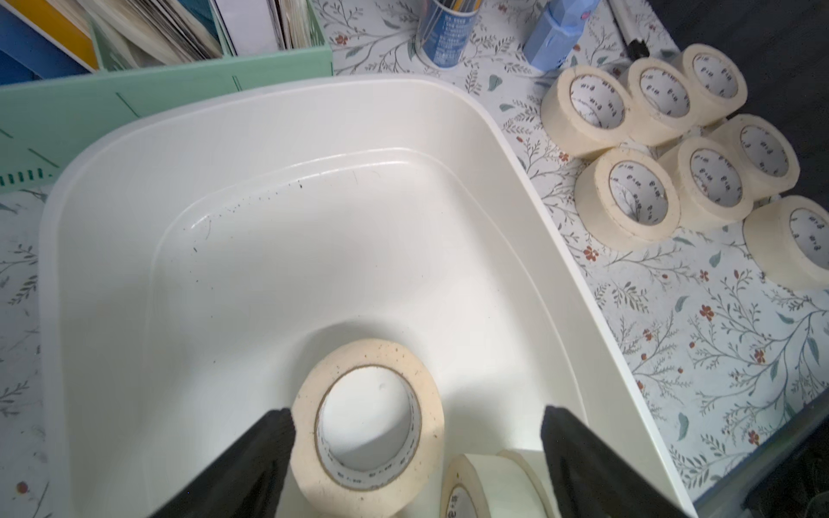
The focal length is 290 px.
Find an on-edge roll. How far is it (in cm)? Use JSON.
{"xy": [626, 193], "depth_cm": 38.6}
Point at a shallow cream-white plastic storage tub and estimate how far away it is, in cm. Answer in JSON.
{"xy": [274, 223], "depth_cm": 28.4}
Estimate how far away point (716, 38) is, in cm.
53.4
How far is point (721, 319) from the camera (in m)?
0.35
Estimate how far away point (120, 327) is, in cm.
19.7
